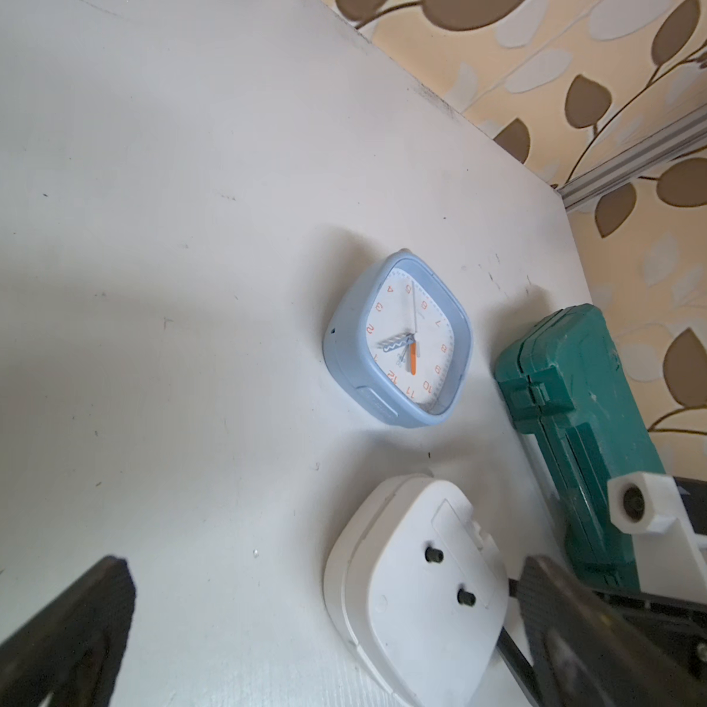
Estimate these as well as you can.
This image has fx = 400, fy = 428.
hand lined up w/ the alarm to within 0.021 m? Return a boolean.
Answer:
false
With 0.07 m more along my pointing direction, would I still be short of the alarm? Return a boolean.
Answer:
true
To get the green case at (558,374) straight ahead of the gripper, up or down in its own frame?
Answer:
down
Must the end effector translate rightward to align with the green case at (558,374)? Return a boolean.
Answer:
true
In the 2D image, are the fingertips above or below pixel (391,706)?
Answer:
above
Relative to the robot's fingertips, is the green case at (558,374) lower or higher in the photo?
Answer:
higher
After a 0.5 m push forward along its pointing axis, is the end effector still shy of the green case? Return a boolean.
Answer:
false
